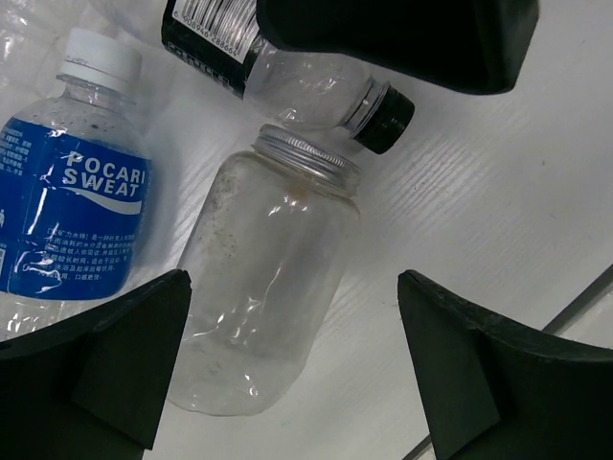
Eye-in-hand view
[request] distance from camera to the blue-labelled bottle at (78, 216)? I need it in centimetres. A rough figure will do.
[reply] 15 cm.
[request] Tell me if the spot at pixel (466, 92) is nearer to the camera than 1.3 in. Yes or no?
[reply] No.
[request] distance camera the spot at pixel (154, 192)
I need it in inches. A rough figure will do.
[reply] 8 in.
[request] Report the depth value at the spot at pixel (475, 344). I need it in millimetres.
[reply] 83 mm.
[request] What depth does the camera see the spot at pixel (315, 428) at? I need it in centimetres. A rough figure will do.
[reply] 24 cm.
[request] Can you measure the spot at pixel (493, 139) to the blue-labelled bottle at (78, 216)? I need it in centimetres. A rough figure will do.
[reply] 21 cm.
